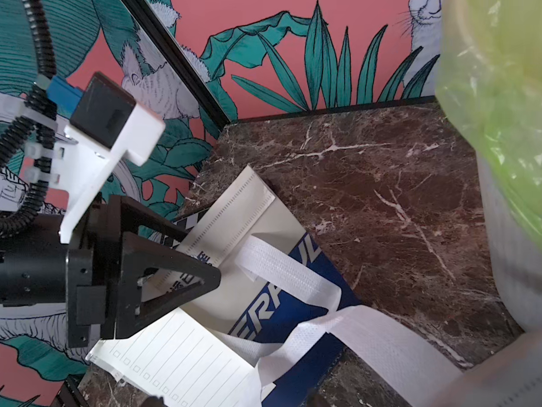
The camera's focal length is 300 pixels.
Please tell me whether the spot at pixel (1, 229) or the spot at pixel (376, 185) is farther from the camera.
1. the spot at pixel (1, 229)
2. the spot at pixel (376, 185)
2
Length of the straight line joining the spot at pixel (1, 229) and the spot at pixel (206, 281)?
1. 13.1 cm
2. 5.7 cm
3. 8.6 cm
1
hey which is further back, the spot at pixel (417, 366) or the spot at pixel (240, 259)
1. the spot at pixel (240, 259)
2. the spot at pixel (417, 366)
1
What distance is the spot at pixel (345, 65) from the camera at?
1. 61.2 cm
2. 40.1 cm
1
Depth of the spot at pixel (206, 281) from the viewer?
1. 21.6 cm
2. 37.4 cm
1
If you measured straight from the spot at pixel (345, 65) to the spot at pixel (376, 185) with a ruler, what would you get?
1. 5.5 cm
2. 11.3 cm
3. 23.4 cm
4. 2.7 cm
3
Find the distance between the spot at pixel (8, 298) and the camera.
1. 11.1 cm
2. 16.0 cm
2
The spot at pixel (240, 259) from the spot at pixel (8, 298), distance?
1. 35.0 cm
2. 16.4 cm
2
